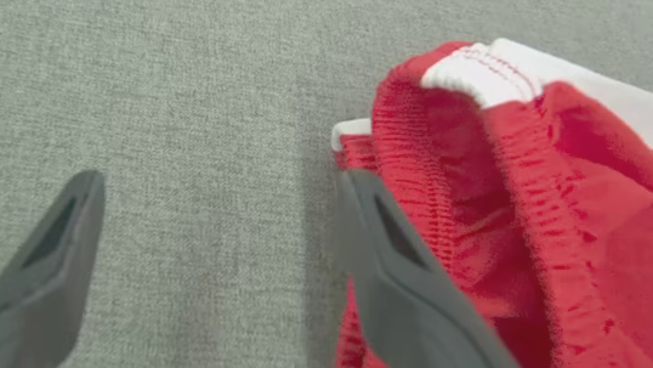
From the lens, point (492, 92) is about 0.139 meters away.
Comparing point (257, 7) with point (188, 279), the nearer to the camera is point (188, 279).
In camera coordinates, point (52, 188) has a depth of 0.145 meters.
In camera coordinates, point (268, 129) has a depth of 0.182 meters.
